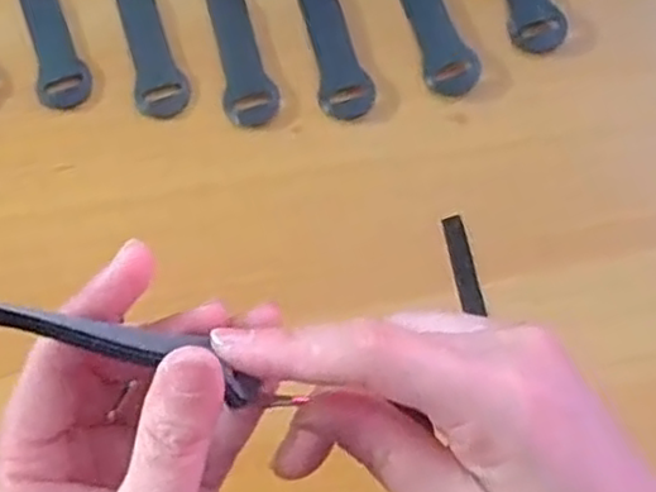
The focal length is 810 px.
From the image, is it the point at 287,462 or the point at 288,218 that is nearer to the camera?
the point at 287,462

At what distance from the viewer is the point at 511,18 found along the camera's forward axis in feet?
1.392

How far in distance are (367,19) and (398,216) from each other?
0.351 ft

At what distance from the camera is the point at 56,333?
0.662ft

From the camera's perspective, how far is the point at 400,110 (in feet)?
1.322

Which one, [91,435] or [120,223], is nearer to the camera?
[91,435]

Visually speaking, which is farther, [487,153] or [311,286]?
[487,153]

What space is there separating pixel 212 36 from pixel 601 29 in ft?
0.640

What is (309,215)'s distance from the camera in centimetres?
37.6

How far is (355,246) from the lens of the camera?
376mm

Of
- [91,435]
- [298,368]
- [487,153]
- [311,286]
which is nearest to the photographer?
[298,368]

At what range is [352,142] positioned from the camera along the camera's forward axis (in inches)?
15.47

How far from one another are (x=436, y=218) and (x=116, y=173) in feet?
0.504

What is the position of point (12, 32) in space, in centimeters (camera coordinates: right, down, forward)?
(-16.1, -10.9, 39.4)

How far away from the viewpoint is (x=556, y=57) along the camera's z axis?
1.371ft

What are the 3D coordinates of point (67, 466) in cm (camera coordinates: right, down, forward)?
(-7.4, 6.2, 22.7)

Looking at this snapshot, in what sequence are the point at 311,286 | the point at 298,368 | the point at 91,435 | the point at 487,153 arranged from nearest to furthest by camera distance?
the point at 298,368
the point at 91,435
the point at 311,286
the point at 487,153

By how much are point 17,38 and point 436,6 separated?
0.706ft

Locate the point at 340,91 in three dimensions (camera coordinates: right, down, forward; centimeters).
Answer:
(0.6, -7.6, 39.7)

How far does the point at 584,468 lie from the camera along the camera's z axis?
0.223 m

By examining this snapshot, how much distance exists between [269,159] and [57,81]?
0.373ft

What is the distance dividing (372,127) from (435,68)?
4.5 centimetres

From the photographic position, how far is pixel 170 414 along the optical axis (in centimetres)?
20.8
